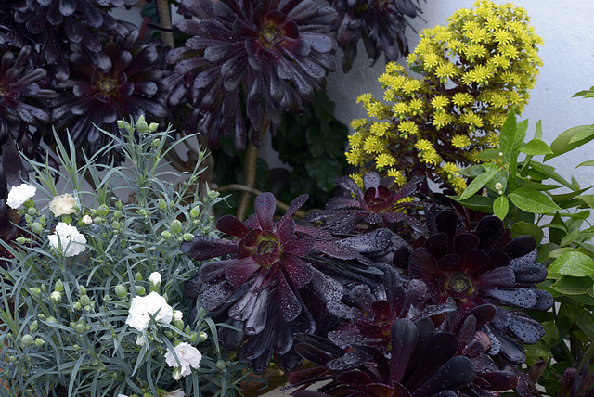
Query: How about the dark purple succulent rosette located at (269, 282), does it exceed 30 centimeters across? (Y/N)
Result: N
Query: I'm about to grab the black aeonium rosette located at (484, 277). How wide is it?
Result: That'd be about 14.9 centimeters.
Query: how wide would u say the green leaf located at (533, 200) is
Result: roughly 2.7 centimeters
